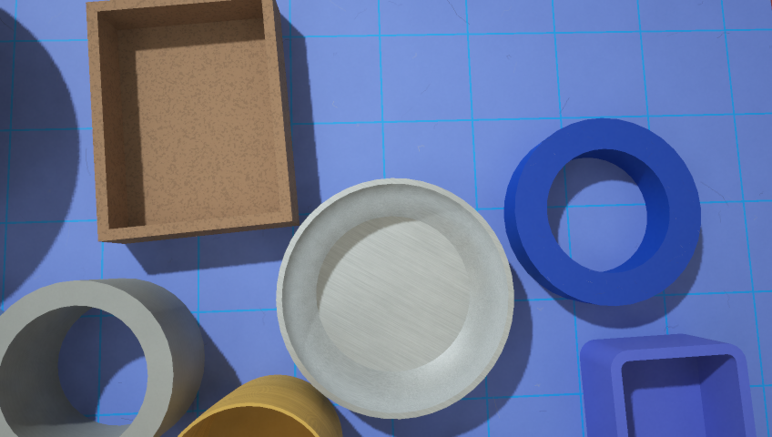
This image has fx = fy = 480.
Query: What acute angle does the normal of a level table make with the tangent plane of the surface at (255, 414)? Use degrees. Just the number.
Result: 90
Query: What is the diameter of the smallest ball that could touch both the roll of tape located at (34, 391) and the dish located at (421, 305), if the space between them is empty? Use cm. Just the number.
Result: 5.4
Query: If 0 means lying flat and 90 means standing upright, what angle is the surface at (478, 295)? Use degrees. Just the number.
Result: 46
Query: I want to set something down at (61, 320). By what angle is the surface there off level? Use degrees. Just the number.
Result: 90
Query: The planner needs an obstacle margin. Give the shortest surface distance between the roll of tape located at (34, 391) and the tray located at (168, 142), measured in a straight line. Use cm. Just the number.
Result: 2.1
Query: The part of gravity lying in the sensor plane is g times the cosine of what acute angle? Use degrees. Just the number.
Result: 84
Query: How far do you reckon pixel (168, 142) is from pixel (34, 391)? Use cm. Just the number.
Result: 16.2
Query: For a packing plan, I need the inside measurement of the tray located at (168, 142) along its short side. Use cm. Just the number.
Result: 9.8
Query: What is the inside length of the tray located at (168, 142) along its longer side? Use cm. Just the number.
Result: 13.1
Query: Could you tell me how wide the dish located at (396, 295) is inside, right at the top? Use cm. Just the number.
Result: 12.9
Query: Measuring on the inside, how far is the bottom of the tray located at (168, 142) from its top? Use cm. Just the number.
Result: 2.3
